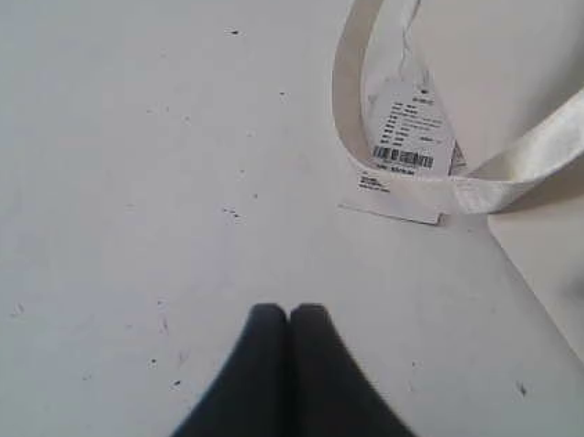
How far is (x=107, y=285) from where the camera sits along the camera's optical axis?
0.301 m

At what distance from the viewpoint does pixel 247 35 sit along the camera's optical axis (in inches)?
17.26

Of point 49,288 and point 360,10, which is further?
point 360,10

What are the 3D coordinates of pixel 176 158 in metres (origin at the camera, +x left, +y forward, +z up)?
(0.061, 0.357, 0.032)

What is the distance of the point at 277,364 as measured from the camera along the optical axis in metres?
0.095

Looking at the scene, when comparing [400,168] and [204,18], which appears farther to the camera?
[204,18]

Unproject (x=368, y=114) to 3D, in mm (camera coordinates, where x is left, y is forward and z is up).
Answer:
(-44, 384, 59)

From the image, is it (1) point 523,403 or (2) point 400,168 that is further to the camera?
(2) point 400,168

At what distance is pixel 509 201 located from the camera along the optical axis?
25.6 cm

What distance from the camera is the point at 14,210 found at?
331 millimetres

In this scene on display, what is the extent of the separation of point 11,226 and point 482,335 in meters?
0.219

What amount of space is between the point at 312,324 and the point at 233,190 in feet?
0.780

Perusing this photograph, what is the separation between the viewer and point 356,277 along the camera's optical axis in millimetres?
305

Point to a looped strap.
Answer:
[500,168]

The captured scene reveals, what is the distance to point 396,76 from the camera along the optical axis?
40.8cm

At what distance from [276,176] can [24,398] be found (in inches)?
6.11

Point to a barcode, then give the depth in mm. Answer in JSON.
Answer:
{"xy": [403, 156], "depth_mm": 360}

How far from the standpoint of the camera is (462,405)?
0.265m

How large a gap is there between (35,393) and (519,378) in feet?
0.611
